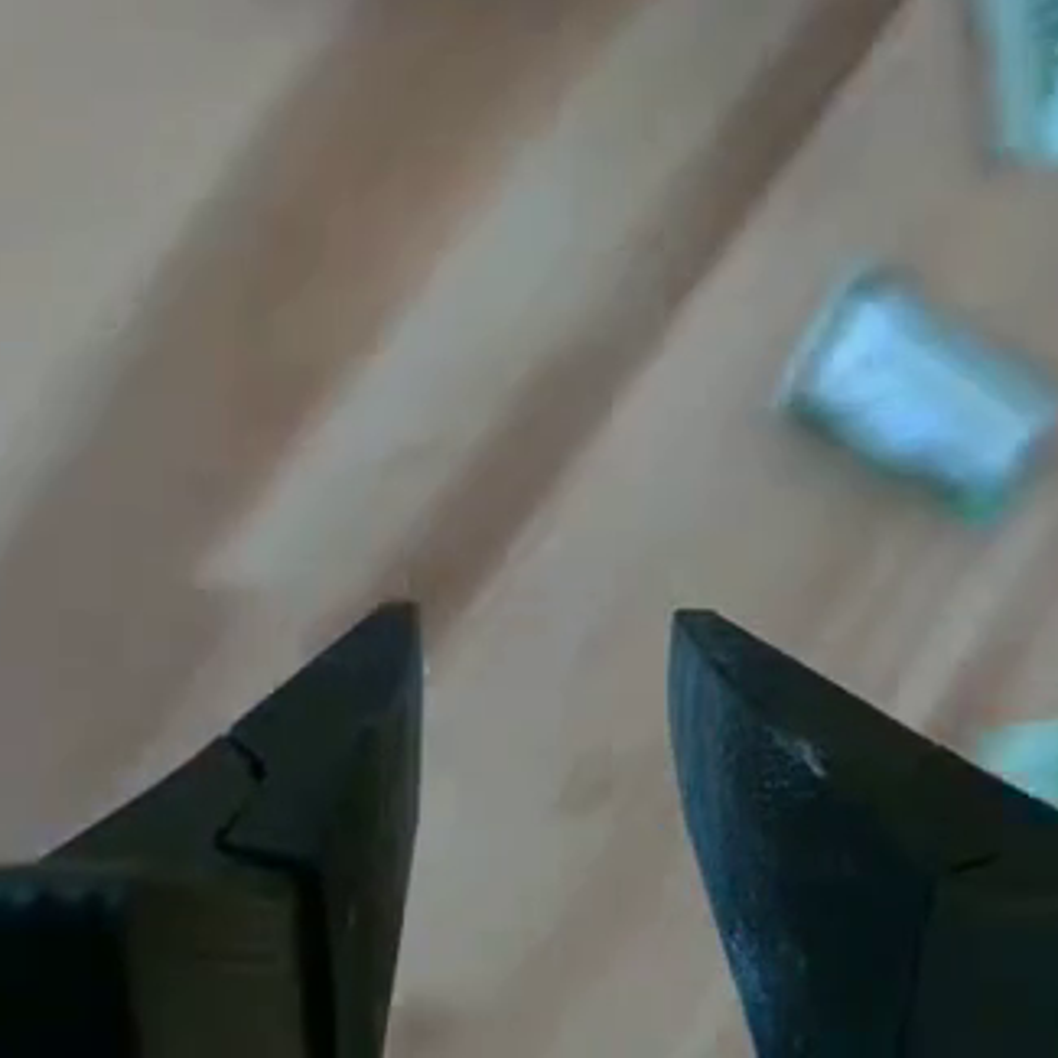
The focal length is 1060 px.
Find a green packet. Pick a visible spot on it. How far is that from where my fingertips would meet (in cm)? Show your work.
Where the fingertips would meet: pixel (561, 665), depth ≈ 11.0 cm
Green packet: pixel (935, 405), depth ≈ 21.3 cm
Ahead = object depth − fingertip depth = 21.3 − 11.0 = 10.3 cm
Right of the fingertips ≈ 8.6 cm
Down from the fingertips ≈ -3.4 cm
Straight-line distance = √(ahead² + right² + down²) = √(10.3² + 8.6² + (-3.4)²) = 13.8 cm
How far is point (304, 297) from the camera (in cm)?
20.2
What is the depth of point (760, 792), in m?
0.08
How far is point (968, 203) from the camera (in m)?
0.22
